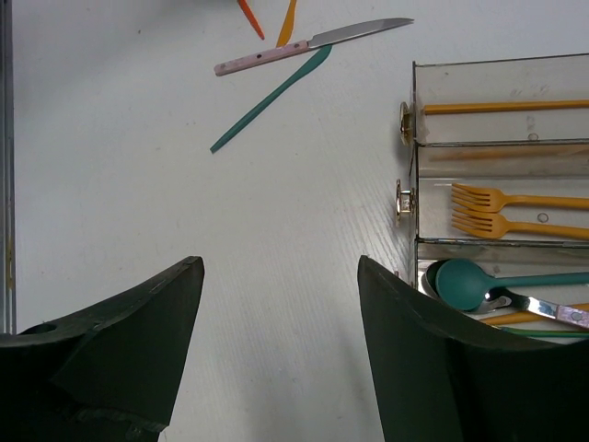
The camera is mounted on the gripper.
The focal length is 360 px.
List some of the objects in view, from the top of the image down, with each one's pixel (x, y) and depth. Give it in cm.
- orange plastic utensil: [288, 24]; 43.9 cm
- knife with pink handle: [352, 31]; 41.4 cm
- teal spoon: [318, 58]; 41.2 cm
- clear drawer organizer: [530, 152]; 32.5 cm
- yellow fork: [490, 200]; 31.7 cm
- yellow fork: [479, 225]; 31.2 cm
- green utensil handle: [575, 278]; 28.4 cm
- teal spoon: [461, 284]; 29.1 cm
- orange plastic utensil: [520, 317]; 28.4 cm

